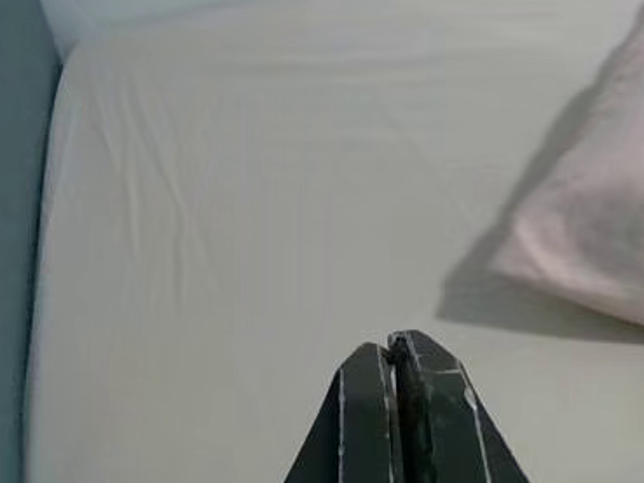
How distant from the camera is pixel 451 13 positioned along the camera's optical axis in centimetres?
97.2

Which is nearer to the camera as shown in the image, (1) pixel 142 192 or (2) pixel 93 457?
(2) pixel 93 457

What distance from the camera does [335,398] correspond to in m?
0.085

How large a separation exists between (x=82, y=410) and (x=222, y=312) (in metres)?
0.140

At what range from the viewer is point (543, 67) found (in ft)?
2.794

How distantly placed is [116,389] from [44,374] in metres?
0.065

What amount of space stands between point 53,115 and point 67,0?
0.221 metres

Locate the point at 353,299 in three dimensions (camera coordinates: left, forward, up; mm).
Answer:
(-27, 614, -50)

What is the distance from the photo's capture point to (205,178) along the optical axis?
0.775m

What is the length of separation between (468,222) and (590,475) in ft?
0.870

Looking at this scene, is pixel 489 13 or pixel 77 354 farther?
pixel 489 13

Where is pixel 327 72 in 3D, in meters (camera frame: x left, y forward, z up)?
(-0.007, 0.894, 0.207)

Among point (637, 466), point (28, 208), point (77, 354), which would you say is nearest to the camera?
point (637, 466)

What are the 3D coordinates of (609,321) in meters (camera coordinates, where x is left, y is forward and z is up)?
(-0.224, 0.548, -0.062)

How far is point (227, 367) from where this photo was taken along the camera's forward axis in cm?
57.7

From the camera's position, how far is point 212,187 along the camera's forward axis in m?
0.763

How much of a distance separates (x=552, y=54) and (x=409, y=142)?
0.765 feet

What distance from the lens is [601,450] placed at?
1.583ft

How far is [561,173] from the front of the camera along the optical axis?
53.4 centimetres

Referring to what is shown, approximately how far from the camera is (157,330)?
2.017 feet

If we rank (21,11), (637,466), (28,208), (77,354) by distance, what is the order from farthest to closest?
1. (21,11)
2. (28,208)
3. (77,354)
4. (637,466)

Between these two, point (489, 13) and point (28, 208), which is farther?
point (489, 13)
